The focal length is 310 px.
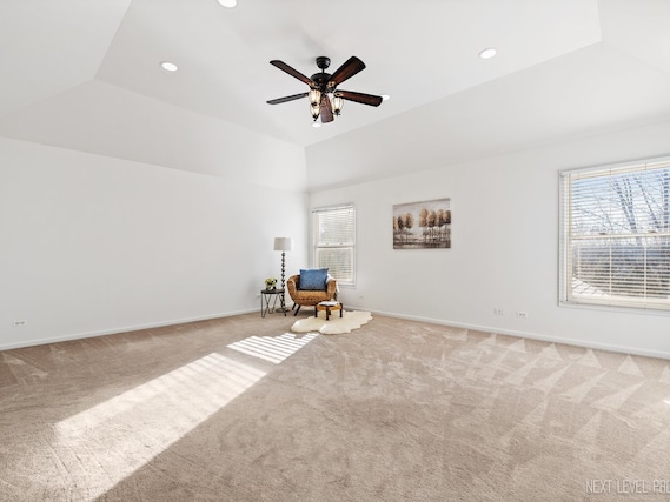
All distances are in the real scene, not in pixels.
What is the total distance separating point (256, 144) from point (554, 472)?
19.4 ft

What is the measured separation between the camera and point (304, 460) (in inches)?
76.9

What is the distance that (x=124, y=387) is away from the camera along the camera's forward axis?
10.2 feet

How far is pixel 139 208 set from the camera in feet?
17.7

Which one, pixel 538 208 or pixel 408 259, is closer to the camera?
pixel 538 208

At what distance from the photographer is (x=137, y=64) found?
142 inches

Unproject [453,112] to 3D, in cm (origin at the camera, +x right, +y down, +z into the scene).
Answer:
(170, -198, 441)

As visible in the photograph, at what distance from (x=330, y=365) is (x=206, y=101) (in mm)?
3914

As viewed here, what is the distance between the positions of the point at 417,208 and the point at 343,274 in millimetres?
2342

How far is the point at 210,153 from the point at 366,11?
3928 mm

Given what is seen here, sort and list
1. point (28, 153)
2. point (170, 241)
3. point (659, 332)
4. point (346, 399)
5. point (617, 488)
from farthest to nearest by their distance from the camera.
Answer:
1. point (170, 241)
2. point (28, 153)
3. point (659, 332)
4. point (346, 399)
5. point (617, 488)

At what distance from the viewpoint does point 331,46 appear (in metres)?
3.15

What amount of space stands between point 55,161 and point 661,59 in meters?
7.34

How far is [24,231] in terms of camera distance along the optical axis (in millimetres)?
4414

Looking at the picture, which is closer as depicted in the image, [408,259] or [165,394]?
[165,394]

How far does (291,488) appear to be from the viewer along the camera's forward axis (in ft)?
5.65

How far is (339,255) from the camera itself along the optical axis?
7325mm

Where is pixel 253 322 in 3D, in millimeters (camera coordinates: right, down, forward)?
(-1481, 1321, 5847)

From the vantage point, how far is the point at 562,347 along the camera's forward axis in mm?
4108

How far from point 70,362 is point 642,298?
22.8ft

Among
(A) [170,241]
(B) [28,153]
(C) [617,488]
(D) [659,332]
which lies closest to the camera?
(C) [617,488]

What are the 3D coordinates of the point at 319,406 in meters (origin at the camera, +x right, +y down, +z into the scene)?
(-0.12, 1.31, 2.65)

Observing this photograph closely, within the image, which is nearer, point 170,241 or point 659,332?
point 659,332
